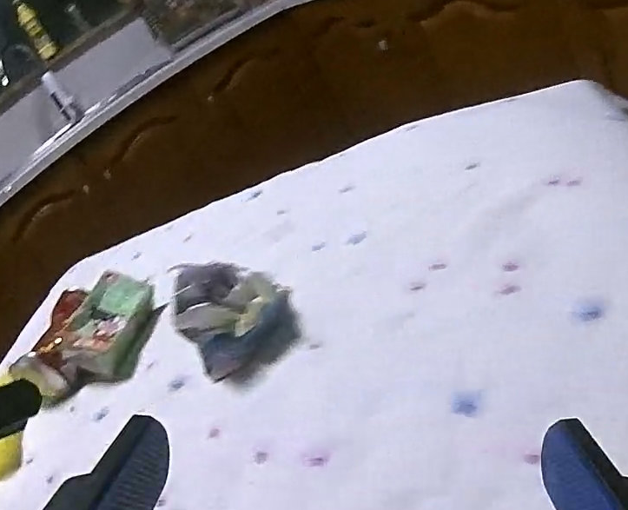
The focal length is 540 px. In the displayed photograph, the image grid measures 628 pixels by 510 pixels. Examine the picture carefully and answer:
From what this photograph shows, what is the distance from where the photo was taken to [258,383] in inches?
12.06

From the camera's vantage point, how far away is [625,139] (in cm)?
31.1

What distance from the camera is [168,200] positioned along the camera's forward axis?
143.4cm

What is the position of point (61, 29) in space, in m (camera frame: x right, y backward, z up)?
(-0.940, -1.694, 0.831)

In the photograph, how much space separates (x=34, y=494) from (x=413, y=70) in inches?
43.19

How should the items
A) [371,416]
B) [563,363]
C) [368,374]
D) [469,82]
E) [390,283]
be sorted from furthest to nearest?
[469,82], [390,283], [368,374], [371,416], [563,363]

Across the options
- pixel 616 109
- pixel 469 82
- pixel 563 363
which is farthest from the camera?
pixel 469 82

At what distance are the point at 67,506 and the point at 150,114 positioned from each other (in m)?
1.423

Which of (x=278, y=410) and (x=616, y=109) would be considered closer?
(x=278, y=410)

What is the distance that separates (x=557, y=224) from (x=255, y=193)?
33.6 centimetres

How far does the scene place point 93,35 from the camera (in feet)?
5.479

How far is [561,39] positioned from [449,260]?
65.2 centimetres

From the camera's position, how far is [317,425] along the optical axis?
0.258m

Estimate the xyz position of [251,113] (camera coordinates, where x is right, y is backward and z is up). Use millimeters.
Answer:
(-180, -1479, 402)

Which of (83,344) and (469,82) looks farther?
(469,82)

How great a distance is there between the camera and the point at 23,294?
131.5 cm

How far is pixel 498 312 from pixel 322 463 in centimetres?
11.5

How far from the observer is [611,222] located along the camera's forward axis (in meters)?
0.259

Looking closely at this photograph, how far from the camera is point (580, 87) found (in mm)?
417

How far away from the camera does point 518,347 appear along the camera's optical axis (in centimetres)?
23.3

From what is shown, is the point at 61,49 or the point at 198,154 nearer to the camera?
the point at 198,154

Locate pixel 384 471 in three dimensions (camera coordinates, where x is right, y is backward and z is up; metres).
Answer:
(0.030, -0.217, -0.094)

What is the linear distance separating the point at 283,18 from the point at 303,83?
0.679 feet
